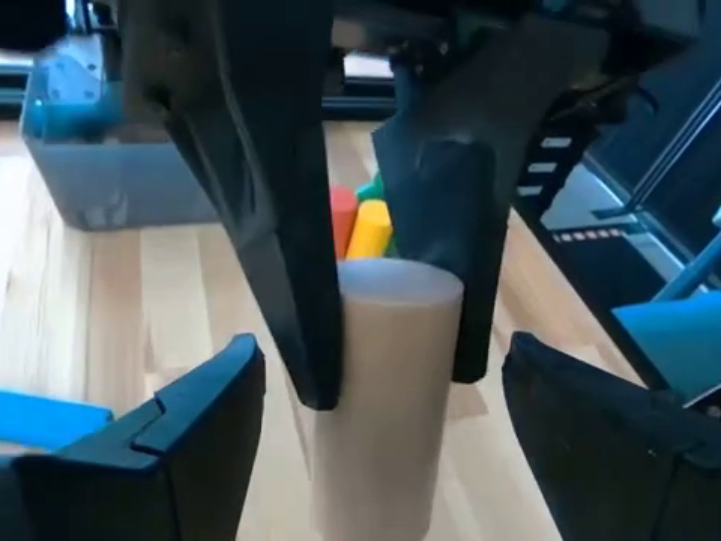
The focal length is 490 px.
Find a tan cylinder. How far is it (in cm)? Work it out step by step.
Position in the image: (379, 436)
Edges: (341, 397), (444, 411)
Size in pixels = sqrt((444 - 341)^2 + (411 - 397)^2) = 104 px
Actual size ≈ 2.2 cm
Distance = focal length * actual size / size in pixels = 490 * 2.2 / 104 = 10.4 cm
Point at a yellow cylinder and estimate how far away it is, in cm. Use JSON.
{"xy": [371, 233], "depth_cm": 35.6}
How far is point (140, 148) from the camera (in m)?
0.34
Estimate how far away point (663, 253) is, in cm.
183.9
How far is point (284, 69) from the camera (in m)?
0.08
